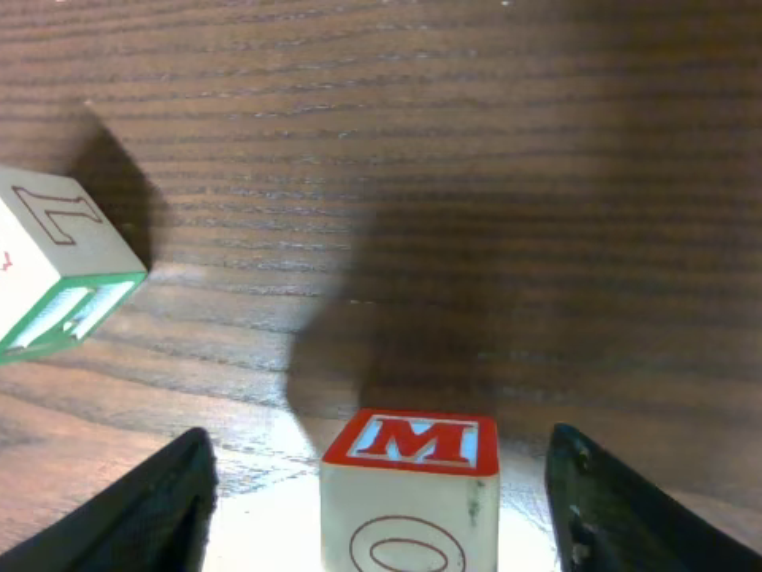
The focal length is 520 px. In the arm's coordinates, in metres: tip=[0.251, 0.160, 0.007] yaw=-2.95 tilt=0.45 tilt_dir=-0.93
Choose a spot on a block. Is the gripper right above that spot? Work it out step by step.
Block: pixel (18, 267)
Spot straight below the gripper: (370, 472)
Error right in the picture ≈ -0.067 m
Error up in the picture ≈ 0.037 m
Picture right, in the arm's axes = (cos(yaw), sin(yaw)) = (cos(-2.95), sin(-2.95)) = (-0.982, -0.190)
Picture up, in the arm's axes = (-sin(yaw), cos(yaw)) = (0.190, -0.982)
Move = error right × picture right + error up × picture up = -0.067 × (-0.982, -0.190) + 0.037 × (0.190, -0.982) = (0.073, -0.024) m
Goal = tip + move = (0.251, 0.160) + (0.073, -0.024) = (0.324, 0.136) m
Length of the move = √(0.073² + (-0.024)²) = 0.077 m
Lined up (within 0.02 m)? 0.077 ≥ 0.02, so no
